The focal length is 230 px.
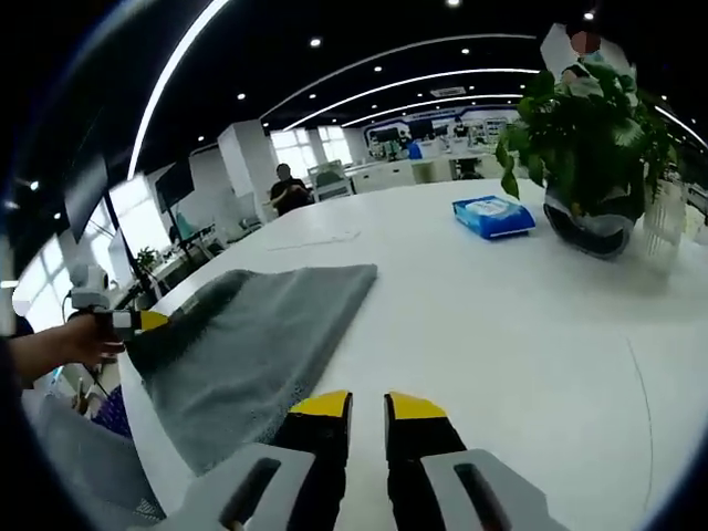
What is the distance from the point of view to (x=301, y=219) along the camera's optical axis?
919 millimetres

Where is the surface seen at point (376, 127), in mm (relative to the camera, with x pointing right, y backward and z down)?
(351, -5566, -4414)

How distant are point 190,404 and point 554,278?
47.3 cm

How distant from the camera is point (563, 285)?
20.4 centimetres

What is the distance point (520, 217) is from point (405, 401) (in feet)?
1.235

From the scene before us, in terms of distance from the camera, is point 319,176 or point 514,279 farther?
point 319,176

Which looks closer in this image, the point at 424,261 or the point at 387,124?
the point at 424,261

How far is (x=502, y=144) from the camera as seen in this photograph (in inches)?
13.48

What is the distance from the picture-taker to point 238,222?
301.1cm

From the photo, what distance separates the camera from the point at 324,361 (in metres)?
0.222

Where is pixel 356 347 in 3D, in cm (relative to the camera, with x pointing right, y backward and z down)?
(-0.8, -23.2, 6.6)

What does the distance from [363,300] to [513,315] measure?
0.183 meters

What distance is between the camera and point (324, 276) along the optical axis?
1.207ft

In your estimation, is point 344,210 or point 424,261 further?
point 344,210

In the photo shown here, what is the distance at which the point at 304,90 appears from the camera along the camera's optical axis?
3.133m

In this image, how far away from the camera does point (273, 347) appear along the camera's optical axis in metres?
0.249

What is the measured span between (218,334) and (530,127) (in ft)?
1.976

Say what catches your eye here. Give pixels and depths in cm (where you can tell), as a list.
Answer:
- blue packet [495,215]: 34.3 cm
- potted plant [586,122]
- towel [266,332]: 28.1 cm
- table [531,321]: 18.7 cm
